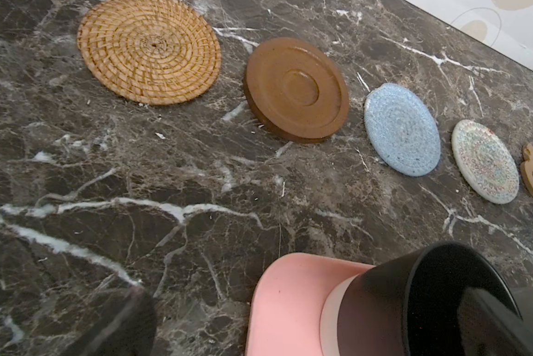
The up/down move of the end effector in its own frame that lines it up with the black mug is 6 cm down.
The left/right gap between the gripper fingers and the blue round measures 11 cm right.
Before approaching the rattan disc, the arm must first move 13 cm left and 3 cm up.
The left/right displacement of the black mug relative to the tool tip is 4 cm right.
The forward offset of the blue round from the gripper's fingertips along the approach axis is 26 cm.
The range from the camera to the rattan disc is 26 cm.
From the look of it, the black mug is 15 cm from the camera.
